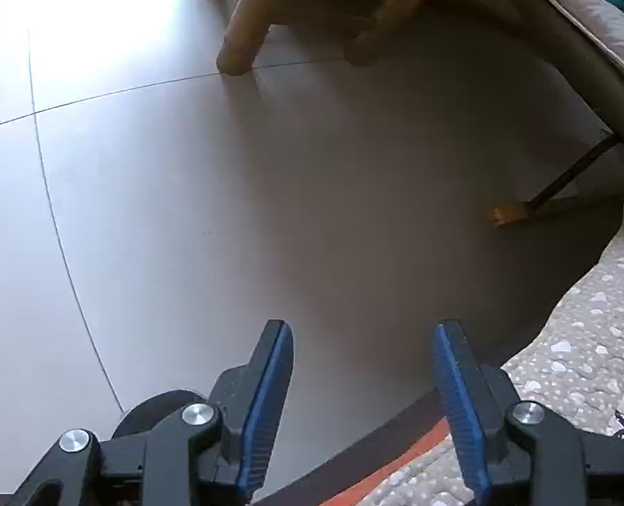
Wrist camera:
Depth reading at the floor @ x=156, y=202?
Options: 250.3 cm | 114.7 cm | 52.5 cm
52.5 cm
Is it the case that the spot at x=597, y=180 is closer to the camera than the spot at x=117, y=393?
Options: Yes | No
No
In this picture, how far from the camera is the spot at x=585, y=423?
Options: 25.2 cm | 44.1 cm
25.2 cm
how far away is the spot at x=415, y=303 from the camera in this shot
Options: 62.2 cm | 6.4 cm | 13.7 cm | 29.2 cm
62.2 cm
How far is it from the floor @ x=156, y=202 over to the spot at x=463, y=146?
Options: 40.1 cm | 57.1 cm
57.1 cm
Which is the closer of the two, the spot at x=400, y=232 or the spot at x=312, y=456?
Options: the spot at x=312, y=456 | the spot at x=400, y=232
the spot at x=312, y=456
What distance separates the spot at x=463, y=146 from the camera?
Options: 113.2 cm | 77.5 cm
77.5 cm
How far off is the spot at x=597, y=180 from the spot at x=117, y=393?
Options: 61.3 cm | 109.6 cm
109.6 cm
